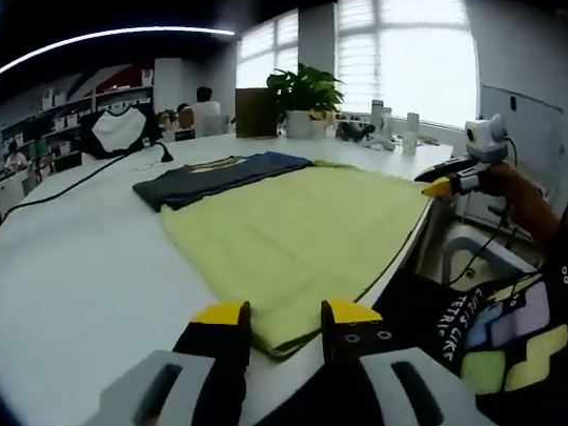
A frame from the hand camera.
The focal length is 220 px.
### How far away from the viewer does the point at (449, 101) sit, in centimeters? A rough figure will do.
153

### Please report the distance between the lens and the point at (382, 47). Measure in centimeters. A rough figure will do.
180

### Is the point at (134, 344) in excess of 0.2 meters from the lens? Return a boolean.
False

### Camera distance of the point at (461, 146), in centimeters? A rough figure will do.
157

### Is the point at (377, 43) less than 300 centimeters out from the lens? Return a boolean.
True

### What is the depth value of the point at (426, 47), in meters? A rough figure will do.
1.44

